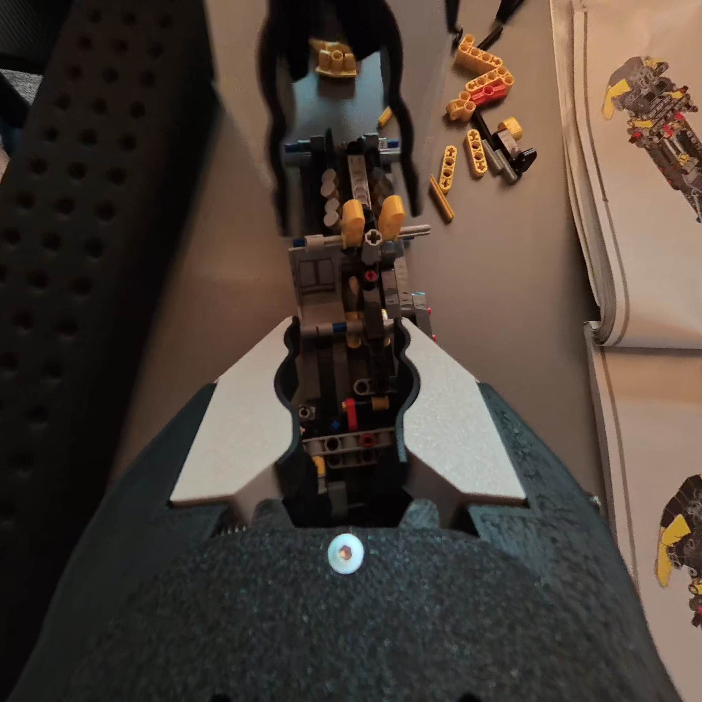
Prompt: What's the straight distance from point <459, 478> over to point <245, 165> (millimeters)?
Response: 213 millimeters

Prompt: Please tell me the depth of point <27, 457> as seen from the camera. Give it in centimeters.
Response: 13.8 centimeters

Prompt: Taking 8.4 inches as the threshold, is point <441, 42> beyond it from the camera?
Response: no

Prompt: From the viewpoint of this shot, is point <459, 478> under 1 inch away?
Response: no

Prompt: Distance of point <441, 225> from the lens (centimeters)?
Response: 18.3 centimeters

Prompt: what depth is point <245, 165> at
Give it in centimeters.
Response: 18.9 centimeters

